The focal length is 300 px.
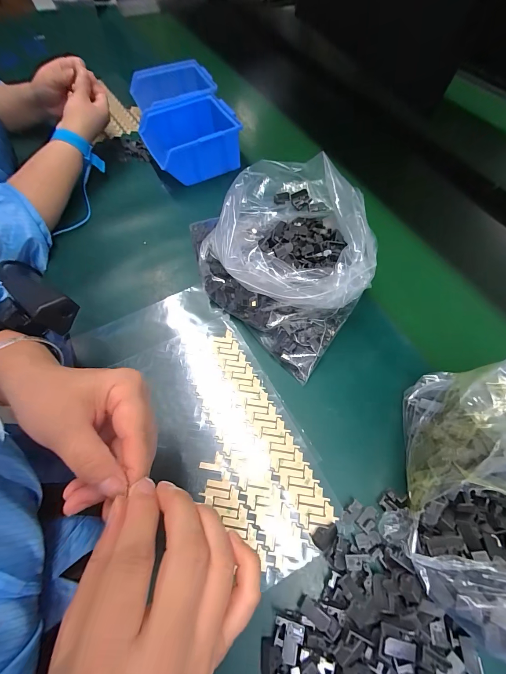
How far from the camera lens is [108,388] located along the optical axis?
0.186 metres

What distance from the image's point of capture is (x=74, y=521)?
0.969 ft

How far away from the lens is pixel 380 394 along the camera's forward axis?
1.001ft

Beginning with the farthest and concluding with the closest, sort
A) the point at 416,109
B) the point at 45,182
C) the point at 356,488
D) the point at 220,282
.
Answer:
1. the point at 416,109
2. the point at 45,182
3. the point at 220,282
4. the point at 356,488

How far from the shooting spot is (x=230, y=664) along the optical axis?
21.9 centimetres

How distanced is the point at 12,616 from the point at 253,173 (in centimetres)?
43.2

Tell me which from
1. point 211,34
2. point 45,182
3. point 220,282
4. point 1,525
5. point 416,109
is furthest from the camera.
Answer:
point 211,34

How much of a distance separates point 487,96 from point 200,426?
0.796 meters

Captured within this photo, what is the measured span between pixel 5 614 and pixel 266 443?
215mm

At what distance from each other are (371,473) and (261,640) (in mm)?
152

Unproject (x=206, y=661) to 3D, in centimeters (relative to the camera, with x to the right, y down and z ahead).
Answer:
(-2.0, 14.1, 12.9)

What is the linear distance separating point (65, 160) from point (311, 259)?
1.270 feet

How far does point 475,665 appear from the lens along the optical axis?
0.205 metres

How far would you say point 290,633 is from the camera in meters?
0.216

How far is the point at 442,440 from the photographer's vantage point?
235 millimetres

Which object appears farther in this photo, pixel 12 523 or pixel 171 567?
pixel 12 523

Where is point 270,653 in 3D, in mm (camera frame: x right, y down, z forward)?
(13, 227, 213)

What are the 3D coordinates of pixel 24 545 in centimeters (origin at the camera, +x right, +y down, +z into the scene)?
(-17.4, 15.9, 22.6)

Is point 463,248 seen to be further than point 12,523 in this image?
Yes

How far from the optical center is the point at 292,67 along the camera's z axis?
2.428 feet

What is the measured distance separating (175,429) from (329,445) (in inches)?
5.94

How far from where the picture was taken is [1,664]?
18.3 cm

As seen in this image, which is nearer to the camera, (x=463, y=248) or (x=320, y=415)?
(x=320, y=415)
